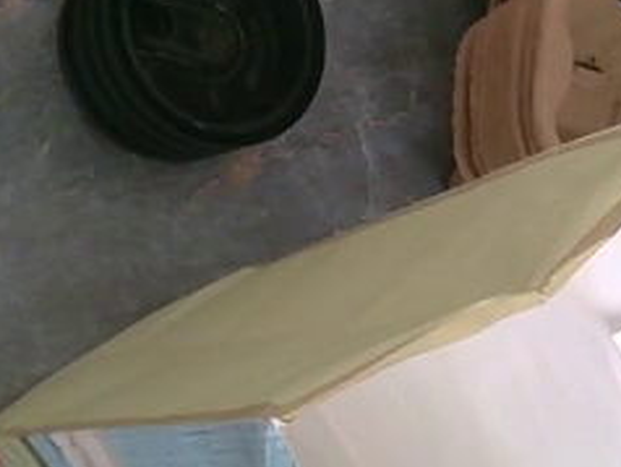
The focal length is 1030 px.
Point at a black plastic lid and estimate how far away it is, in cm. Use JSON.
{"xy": [191, 27], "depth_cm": 38.7}
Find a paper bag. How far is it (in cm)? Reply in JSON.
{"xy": [614, 290], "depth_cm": 22.9}
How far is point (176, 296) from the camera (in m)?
0.411
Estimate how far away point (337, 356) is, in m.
0.164
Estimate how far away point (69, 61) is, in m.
0.378
